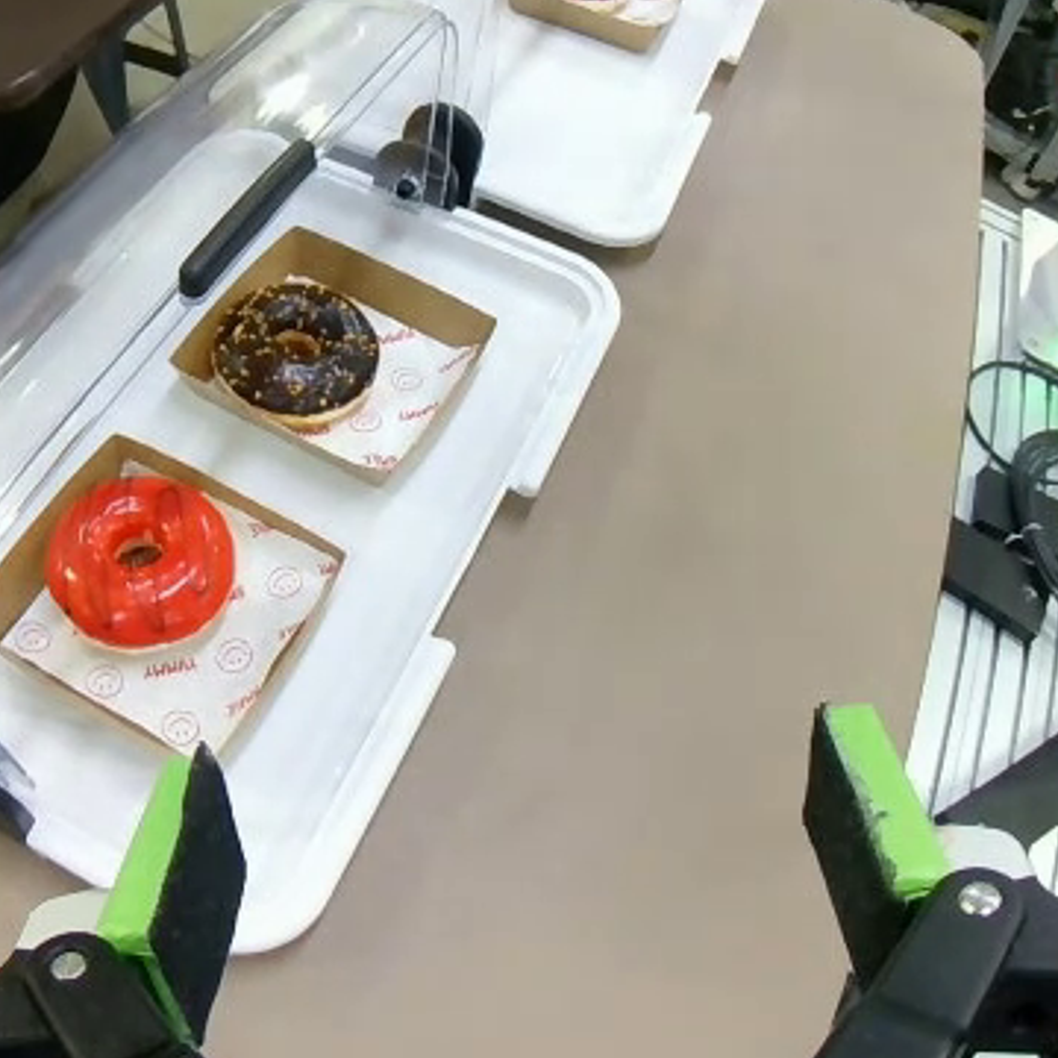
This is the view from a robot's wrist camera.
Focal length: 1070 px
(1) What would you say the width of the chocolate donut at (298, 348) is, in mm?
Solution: Approximately 93 millimetres
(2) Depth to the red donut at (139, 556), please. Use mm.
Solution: Approximately 505 millimetres
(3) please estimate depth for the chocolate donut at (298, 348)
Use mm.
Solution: Approximately 592 millimetres
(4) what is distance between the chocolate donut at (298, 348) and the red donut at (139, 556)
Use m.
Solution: Approximately 0.155 metres
